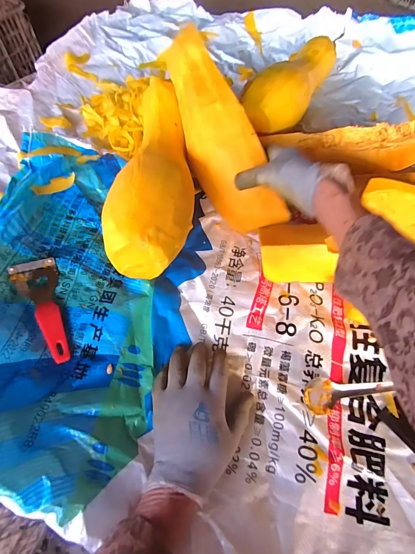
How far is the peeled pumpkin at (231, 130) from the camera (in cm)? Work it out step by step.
Opposite edges: (180, 28), (269, 225)
True span ≈ 33.3 cm
Apparent span = √((269 − 180)² + (225 − 28)²) = 216 px
Focal length ≈ 310 px
Distance = focal length × true span ÷ apparent span = 310 × 33.3 ÷ 216 = 47.8 cm
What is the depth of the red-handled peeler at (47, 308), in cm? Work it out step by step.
Opposite edges: (34, 260), (58, 363)
True span ≈ 14.4 cm
Apparent span = √((58 − 34)² + (363 − 260)²) = 106 px
Distance = focal length × true span ÷ apparent span = 310 × 14.4 ÷ 106 = 42.1 cm
